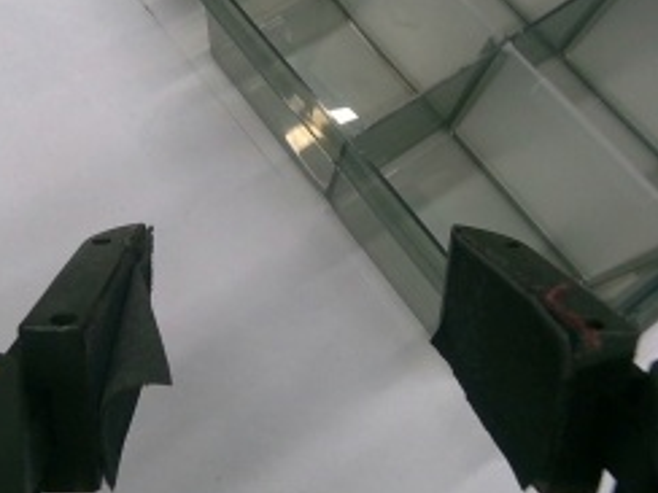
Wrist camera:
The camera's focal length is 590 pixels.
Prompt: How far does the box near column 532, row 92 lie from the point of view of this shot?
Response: 15.3cm.

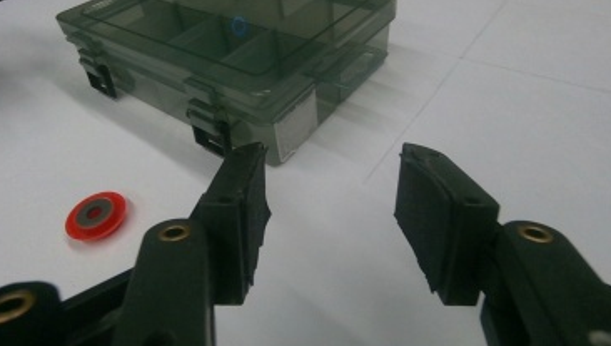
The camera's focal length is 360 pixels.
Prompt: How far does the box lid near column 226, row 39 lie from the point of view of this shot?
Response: 24.8cm.

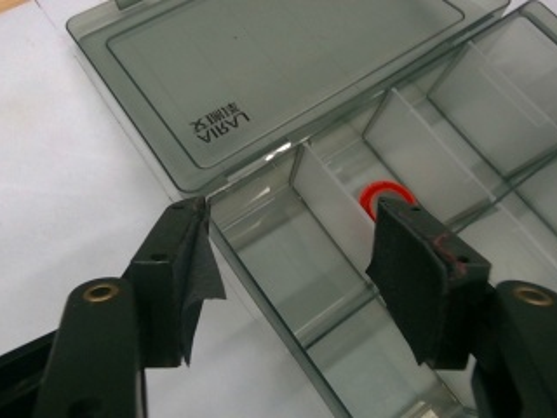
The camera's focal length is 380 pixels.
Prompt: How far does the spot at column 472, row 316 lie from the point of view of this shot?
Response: 7.5cm.

